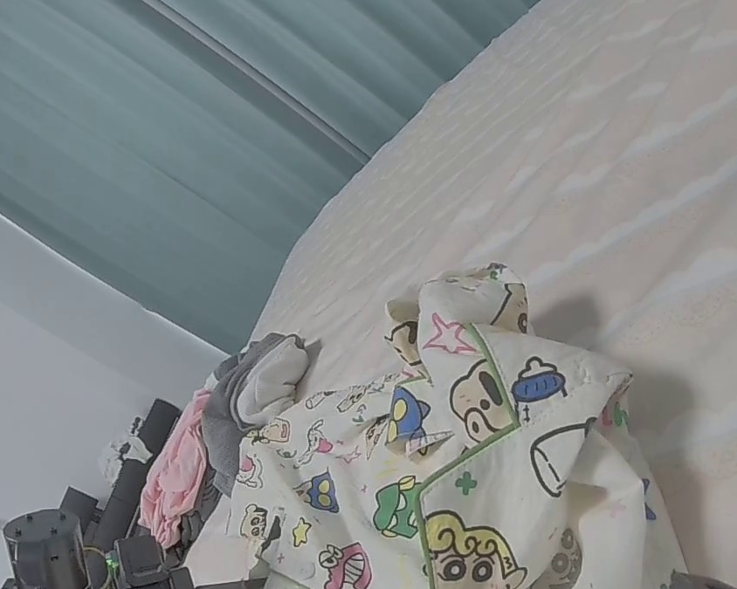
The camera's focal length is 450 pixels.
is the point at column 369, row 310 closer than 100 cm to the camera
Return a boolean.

true

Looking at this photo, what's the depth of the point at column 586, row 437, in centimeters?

The z-distance from the camera to the point at column 586, row 437 is 14.1 cm.

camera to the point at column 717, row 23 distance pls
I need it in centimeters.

Seen from the camera, the point at column 717, row 23 lies at a depth of 28.6 cm.

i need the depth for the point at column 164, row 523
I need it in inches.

The point at column 164, row 523 lies at roughly 27.8 in from the camera.

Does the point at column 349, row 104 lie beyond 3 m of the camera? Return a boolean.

false

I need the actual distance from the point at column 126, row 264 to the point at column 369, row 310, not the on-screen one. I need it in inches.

Going straight from the point at column 126, row 264 to the point at column 369, row 310 covers 89.7 in.

